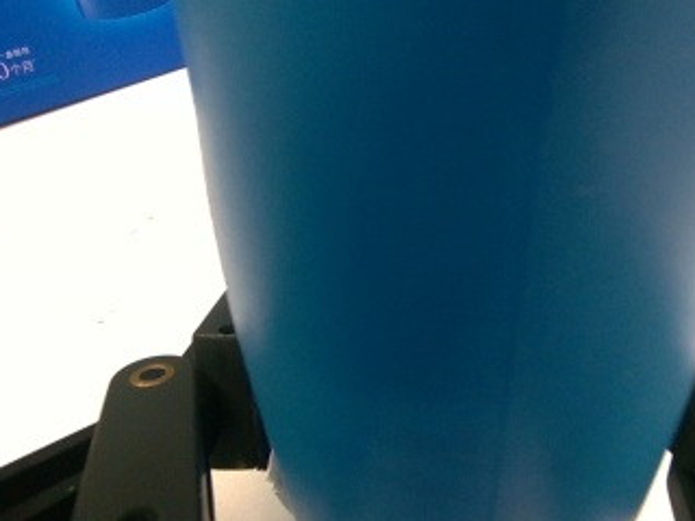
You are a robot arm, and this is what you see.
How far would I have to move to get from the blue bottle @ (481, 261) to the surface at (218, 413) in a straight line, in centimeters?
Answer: 5.7 cm.
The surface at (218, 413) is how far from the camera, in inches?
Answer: 3.2 in.
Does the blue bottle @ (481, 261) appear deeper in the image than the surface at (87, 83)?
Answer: Nope.
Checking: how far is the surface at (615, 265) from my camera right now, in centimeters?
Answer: 4.1 cm.
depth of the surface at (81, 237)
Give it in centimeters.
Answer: 21.0 cm.
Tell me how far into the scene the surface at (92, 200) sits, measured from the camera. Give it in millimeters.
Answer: 233 mm.
